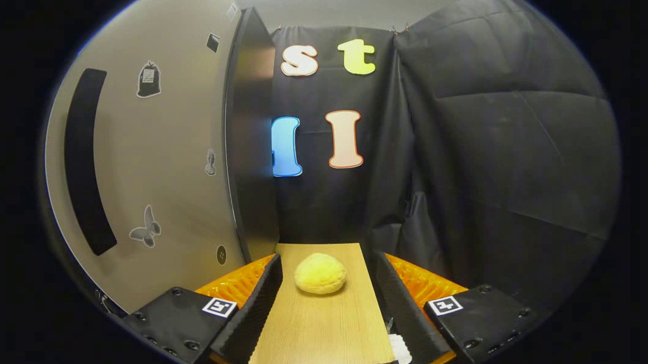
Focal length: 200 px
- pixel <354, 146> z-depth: 84.4 centimeters
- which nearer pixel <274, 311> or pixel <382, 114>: Pixel <274, 311>
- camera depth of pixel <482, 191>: 43.4 centimeters
